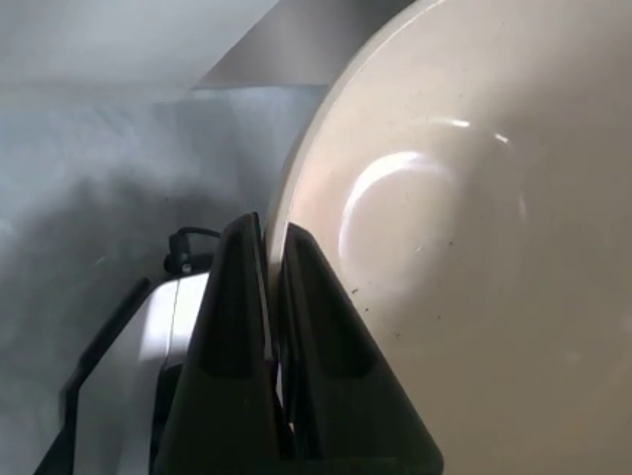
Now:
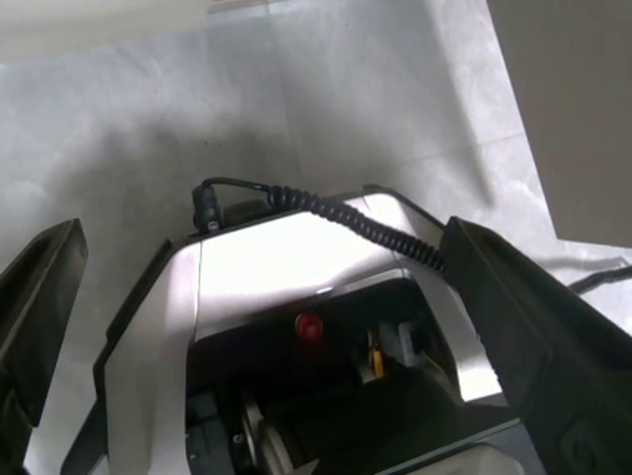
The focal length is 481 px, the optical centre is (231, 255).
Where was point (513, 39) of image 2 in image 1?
hidden
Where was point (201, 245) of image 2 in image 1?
[178, 283]
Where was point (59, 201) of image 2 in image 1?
[27, 240]
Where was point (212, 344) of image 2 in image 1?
[180, 373]
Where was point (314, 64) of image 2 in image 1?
[263, 143]
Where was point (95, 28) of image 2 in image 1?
[101, 93]
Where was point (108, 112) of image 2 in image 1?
[82, 164]
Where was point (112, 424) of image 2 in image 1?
[80, 448]
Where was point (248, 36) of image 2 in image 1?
[211, 114]
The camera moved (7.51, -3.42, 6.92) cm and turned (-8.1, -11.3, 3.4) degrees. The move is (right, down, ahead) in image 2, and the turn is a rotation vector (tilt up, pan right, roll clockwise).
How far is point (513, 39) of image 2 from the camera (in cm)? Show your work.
Same point in image 1: hidden, so can't triangulate
Estimated depth ≈ 60.5 cm
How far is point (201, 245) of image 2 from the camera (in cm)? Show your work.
Same point in image 1: (178, 283)
Lens distortion: small
Corrected for the turn = (178, 283) rotated by (8.1, 11.3, -3.4) degrees = (273, 215)
Disparity in x = 273 − 201 = 72 px
Pixels from centre = 273 − 231 = 42 px
Depth = (focal length × move right − pixels from centre × move ahead) ÷ disparity = (481 × 7.51 − 42 × 6.92) ÷ 72 = (3612.31 − 290.64) ÷ 72 = 3321.67 ÷ 72 = 46.1 cm
